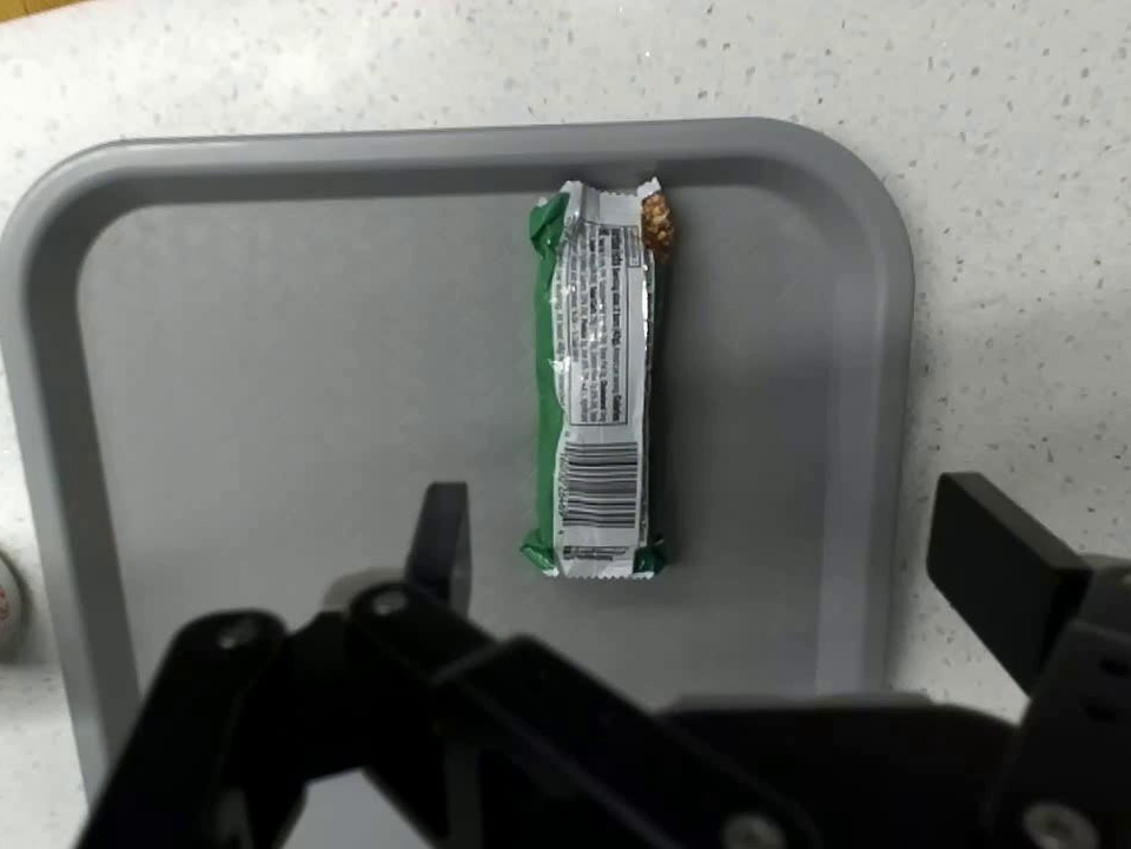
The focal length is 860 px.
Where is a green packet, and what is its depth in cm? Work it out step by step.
Position in the image: (602, 231)
Opposite edges: (593, 576), (602, 191)
Size in pixels = √((602 - 593)² + (576 - 191)²) = 385 px
Physical size ≈ 13.2 cm
Distance = focal length · physical size / size in pixels = 860 · 13.2 / 385 = 29.5 cm
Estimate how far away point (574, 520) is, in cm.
29.2
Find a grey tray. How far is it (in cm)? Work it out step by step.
Position in the image: (266, 287)
Opposite edges: (27, 477), (906, 361)
Size in pixels = √((906 - 27)² + (477 - 361)²) = 887 px
Physical size ≈ 30.5 cm
Distance = focal length · physical size / size in pixels = 860 · 30.5 / 887 = 29.6 cm
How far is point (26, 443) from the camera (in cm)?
30.1
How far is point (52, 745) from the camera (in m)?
0.352
